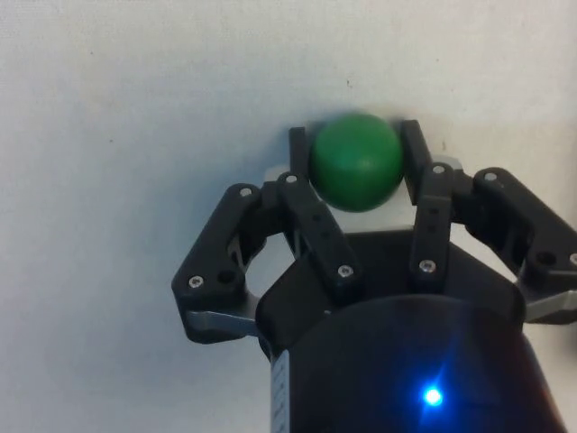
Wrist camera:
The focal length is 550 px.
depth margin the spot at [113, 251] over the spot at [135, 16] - 81 mm
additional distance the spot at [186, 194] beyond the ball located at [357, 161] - 61 mm
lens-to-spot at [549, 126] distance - 260 mm
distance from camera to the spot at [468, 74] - 243 mm
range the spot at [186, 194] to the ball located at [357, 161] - 102 mm
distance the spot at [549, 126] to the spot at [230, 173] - 154 mm
